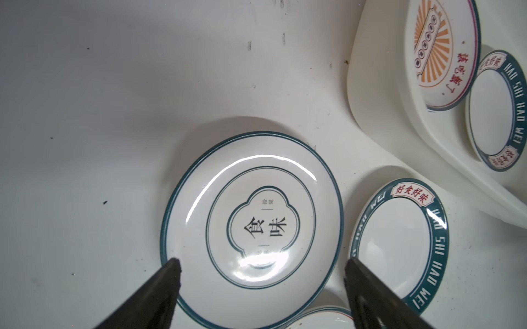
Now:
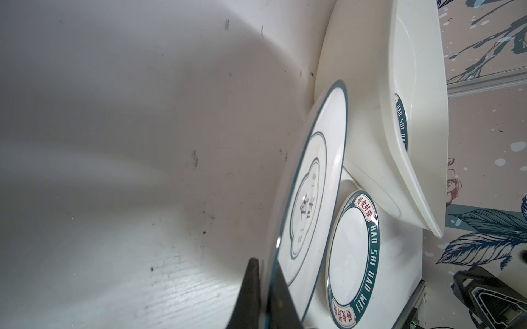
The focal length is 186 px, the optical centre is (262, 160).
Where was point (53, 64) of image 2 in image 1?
[147, 109]
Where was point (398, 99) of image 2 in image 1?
[510, 57]
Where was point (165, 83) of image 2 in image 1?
[207, 106]
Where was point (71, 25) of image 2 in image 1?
[154, 84]
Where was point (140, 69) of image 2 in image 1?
[190, 100]
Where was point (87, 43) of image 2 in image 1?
[162, 92]
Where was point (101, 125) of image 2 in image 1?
[172, 140]
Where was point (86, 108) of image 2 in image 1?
[164, 130]
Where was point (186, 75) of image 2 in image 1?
[220, 96]
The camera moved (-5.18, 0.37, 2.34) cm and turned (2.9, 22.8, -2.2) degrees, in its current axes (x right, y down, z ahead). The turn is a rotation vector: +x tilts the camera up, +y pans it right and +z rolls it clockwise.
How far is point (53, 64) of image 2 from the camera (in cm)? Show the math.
Same point in image 1: (147, 109)
Lens distortion: small, but non-square pixels can throw off triangulation
Depth by eye ≈ 8.8 cm
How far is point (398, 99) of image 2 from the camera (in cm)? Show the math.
Same point in image 1: (510, 57)
Lens distortion: small, but non-square pixels can throw off triangulation
Depth by eye ≈ 43.3 cm
